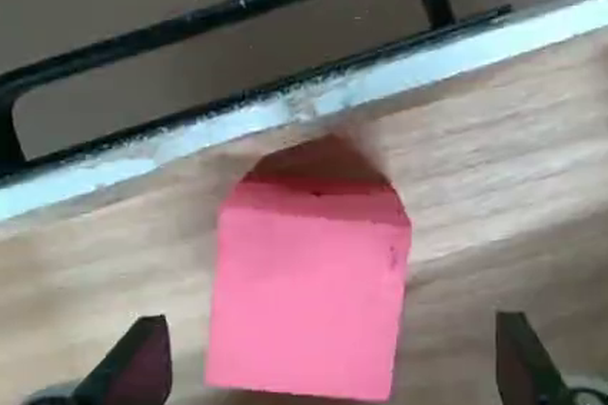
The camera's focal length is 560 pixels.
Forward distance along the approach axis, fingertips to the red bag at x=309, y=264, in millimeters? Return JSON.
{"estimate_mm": 16}

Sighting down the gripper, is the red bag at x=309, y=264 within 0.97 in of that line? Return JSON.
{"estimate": true}

